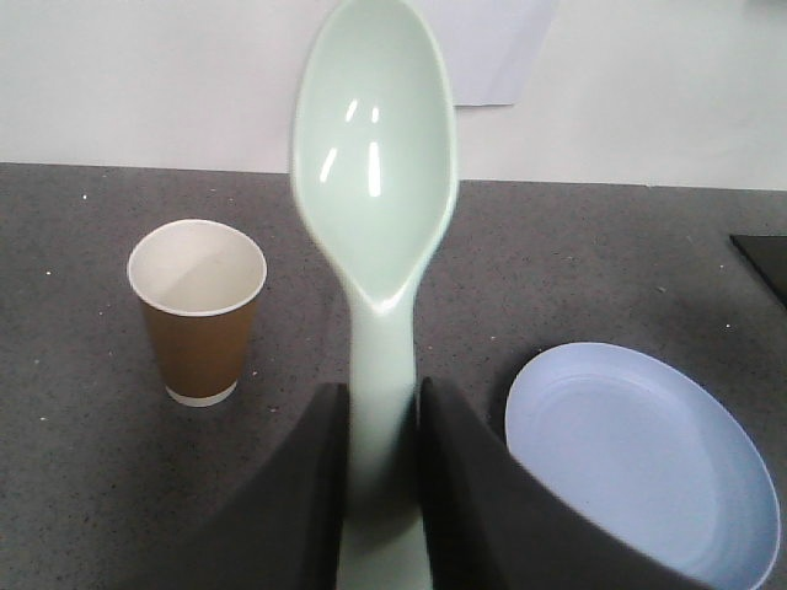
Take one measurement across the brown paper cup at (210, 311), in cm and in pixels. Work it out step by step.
Actual size ≈ 13.5 cm
Edges: (180, 220), (235, 384)
Apparent size = √((235 − 180)² + (384 − 220)²) = 173 px
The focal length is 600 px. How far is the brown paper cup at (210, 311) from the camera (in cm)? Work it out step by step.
Depth = focal length × actual size ÷ apparent size = 600 × 13.5 ÷ 173 = 46.8 cm
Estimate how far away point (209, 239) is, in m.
0.443
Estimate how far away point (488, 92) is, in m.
0.671
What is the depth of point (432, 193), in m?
0.136
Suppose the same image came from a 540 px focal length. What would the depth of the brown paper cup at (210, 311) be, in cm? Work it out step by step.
Depth = focal length × actual size ÷ apparent size = 540 × 13.5 ÷ 173 = 42.1 cm
